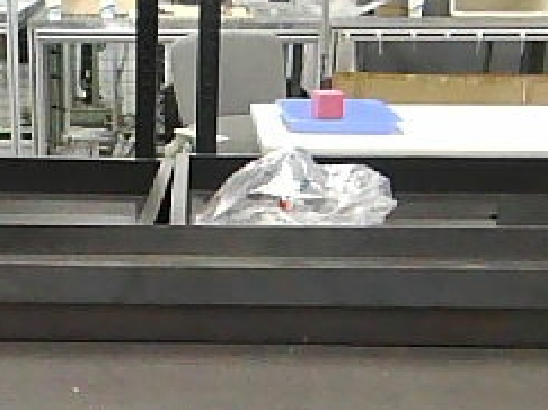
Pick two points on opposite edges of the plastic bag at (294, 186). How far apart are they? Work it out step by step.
Real size ≈ 24.7 cm
Opposite edges: (222, 186), (389, 186)
Size in the image = 389 - 222 = 167 px
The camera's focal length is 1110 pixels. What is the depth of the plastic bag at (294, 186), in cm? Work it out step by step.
Depth = focal length · real size / size in the image = 1110 · 24.7 / 167 = 164.2 cm
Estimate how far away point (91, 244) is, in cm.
119.8
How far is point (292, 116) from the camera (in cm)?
227.5
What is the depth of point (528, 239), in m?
1.170
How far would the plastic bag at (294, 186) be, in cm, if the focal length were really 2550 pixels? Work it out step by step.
Depth = focal length · real size / size in the image = 2550 · 24.7 / 167 = 377.2 cm
